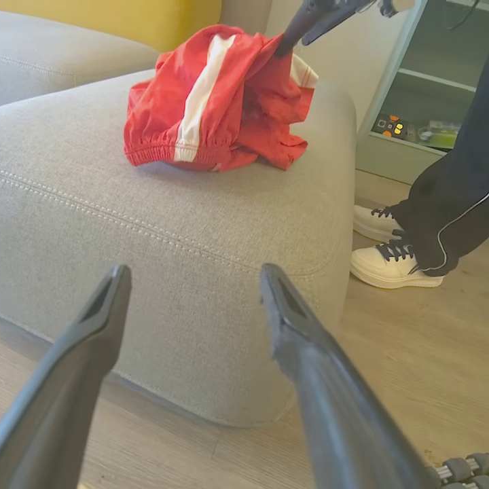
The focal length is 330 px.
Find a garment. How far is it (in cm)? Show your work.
Location: (223, 99)
Edge pixels: (216, 170), (227, 25)
Apparent size = sqrt((227 - 216)^2 + (170 - 25)^2) = 145 px
Real size: about 15.2 cm
Distance = focal length * real size / apparent size = 330 * 15.2 / 145 = 34.6 cm
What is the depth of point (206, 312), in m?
0.320
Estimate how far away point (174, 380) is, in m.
0.385
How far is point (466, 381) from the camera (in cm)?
66.8
